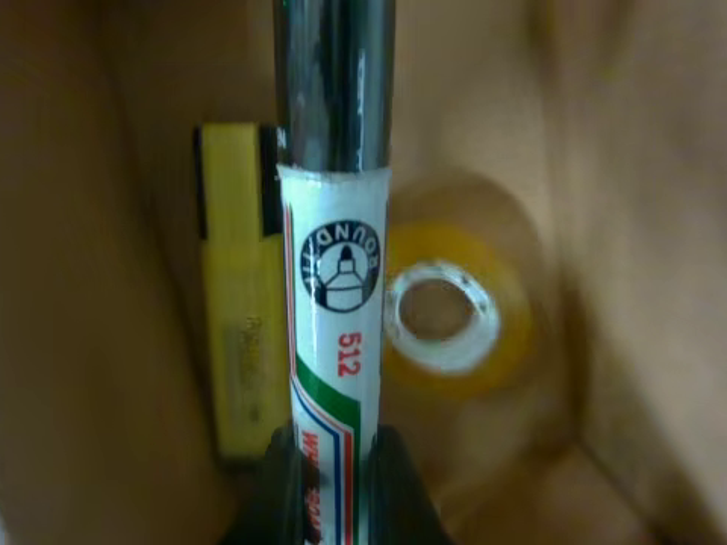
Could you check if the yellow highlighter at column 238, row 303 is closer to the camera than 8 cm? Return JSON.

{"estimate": false}

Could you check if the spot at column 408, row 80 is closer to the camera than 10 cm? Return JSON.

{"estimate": false}

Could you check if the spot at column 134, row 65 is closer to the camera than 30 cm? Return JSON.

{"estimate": true}

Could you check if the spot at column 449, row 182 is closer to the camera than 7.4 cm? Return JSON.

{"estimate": false}

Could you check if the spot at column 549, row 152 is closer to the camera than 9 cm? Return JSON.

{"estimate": false}

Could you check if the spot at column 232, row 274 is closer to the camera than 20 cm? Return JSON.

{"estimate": true}

